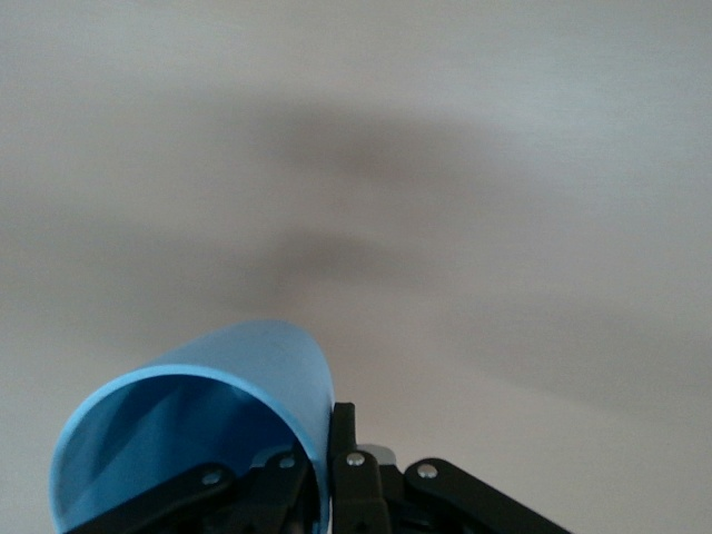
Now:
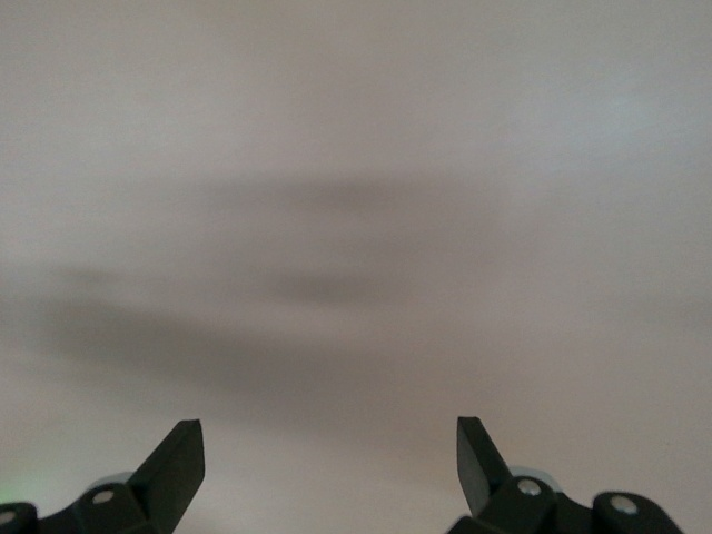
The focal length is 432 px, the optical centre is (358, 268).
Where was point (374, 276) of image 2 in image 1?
[152, 225]
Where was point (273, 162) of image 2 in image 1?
[41, 63]
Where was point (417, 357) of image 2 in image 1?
[196, 326]
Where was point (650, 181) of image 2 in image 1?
[454, 170]
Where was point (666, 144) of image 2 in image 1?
[476, 126]
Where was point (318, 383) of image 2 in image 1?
[96, 335]
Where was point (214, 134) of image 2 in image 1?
out of view
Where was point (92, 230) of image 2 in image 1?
out of view
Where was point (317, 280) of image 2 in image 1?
[93, 219]
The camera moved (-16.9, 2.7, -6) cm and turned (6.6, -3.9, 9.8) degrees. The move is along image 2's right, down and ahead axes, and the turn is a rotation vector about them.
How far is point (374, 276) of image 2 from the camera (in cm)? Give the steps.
In image 1: (152, 225)
Lens distortion: small
Without the rotation = (152, 225) rotated by (-6.6, 3.9, -9.8) degrees = (187, 307)
Parallax in x = 187 − 374 = -187 px
Pixels from centre = 187 − 358 = -171 px
Depth = (focal length × move right − pixels from centre × move ahead) ÷ parallax = (432 × (-16.9) − (-171) × (-6)) ÷ (-187) = (-7300.8 − 1026) ÷ (-187) = -8326.8 ÷ (-187) = 44.5 cm
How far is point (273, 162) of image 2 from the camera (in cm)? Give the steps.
In image 1: (41, 63)
Lens distortion: small
Without the rotation = (41, 63) rotated by (-6.6, 3.9, -9.8) degrees = (72, 177)
Parallax in x = 72 − 273 = -201 px
Pixels from centre = 72 − 358 = -286 px
Depth = (focal length × move right − pixels from centre × move ahead) ÷ parallax = (432 × (-16.9) − (-286) × (-6)) ÷ (-201) = (-7300.8 − 1716) ÷ (-201) = -9016.8 ÷ (-201) = 44.9 cm
